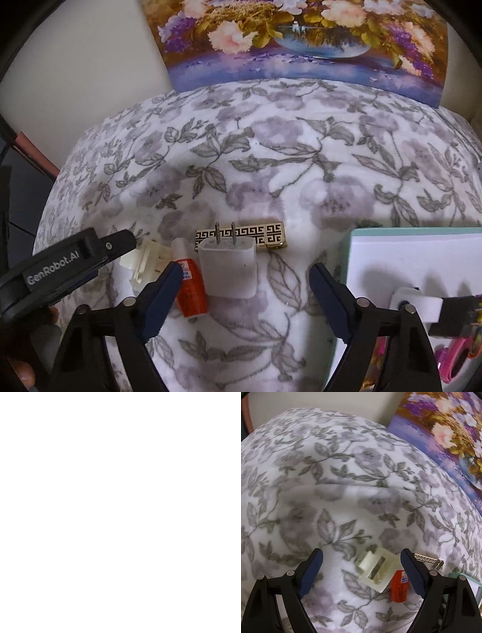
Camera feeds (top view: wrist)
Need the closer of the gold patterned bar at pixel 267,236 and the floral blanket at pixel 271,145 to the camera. the gold patterned bar
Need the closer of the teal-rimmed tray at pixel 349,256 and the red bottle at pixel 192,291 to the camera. the teal-rimmed tray
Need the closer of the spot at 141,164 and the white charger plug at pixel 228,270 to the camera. the white charger plug at pixel 228,270
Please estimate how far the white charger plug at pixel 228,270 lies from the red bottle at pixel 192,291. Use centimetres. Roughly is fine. around 4 centimetres
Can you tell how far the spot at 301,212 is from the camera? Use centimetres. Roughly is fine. around 17 centimetres
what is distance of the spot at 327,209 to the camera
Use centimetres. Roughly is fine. around 16 centimetres
